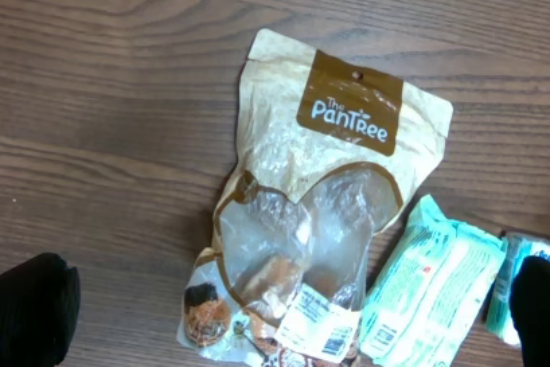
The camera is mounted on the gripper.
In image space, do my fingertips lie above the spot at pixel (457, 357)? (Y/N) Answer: Y
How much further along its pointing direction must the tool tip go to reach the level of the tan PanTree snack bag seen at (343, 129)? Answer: roughly 18.5 cm
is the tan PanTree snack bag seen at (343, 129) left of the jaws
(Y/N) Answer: N
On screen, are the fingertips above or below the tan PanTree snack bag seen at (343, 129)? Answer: below
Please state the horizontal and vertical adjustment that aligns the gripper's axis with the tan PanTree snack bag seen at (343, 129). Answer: right by 4.0 cm and down by 5.6 cm
